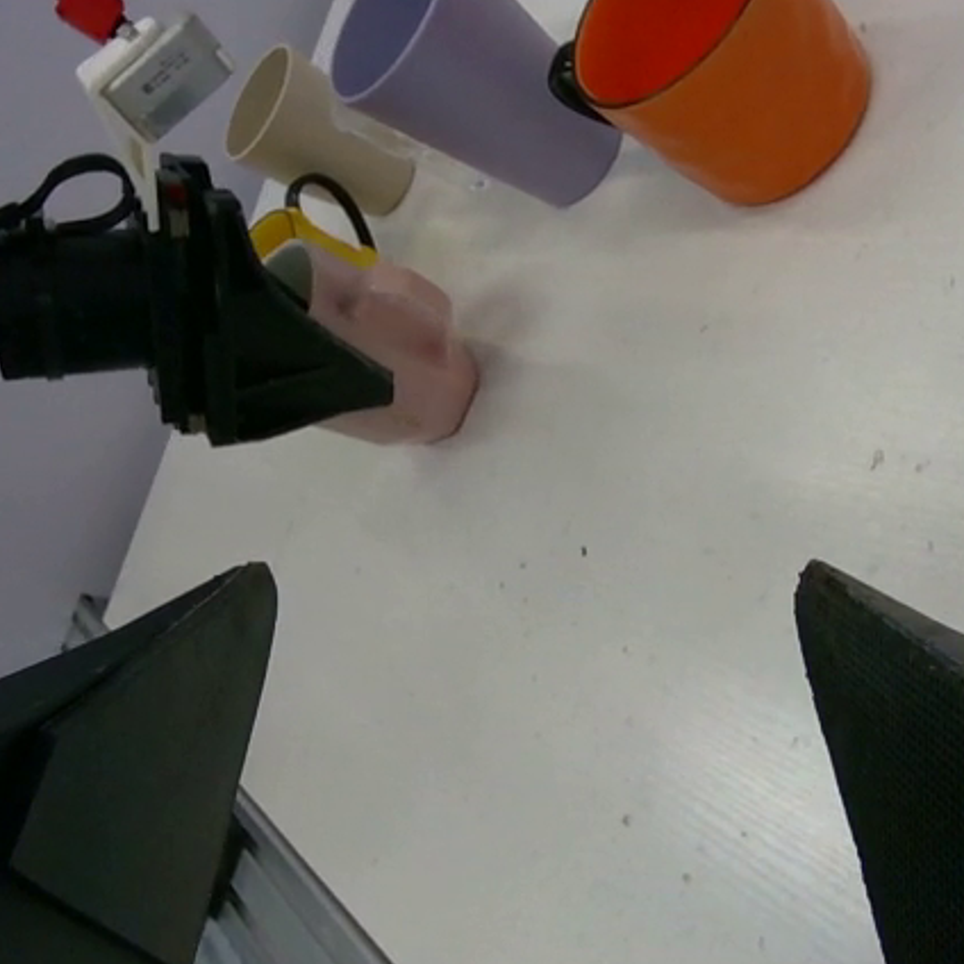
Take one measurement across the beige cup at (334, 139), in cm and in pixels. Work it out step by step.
Physical size ≈ 11.9 cm
Edges: (242, 94), (413, 179)
Size in the image = √((413 − 242)² + (179 − 94)²) = 191 px
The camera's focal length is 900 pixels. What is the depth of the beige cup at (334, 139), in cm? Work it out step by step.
Distance from the camera = focal length × physical size / size in the image = 900 × 11.9 / 191 = 56.1 cm
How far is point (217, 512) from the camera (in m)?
0.660
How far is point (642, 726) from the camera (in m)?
0.339
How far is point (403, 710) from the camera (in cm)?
44.2
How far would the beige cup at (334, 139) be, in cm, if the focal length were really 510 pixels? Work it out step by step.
Distance from the camera = focal length × physical size / size in the image = 510 × 11.9 / 191 = 31.8 cm
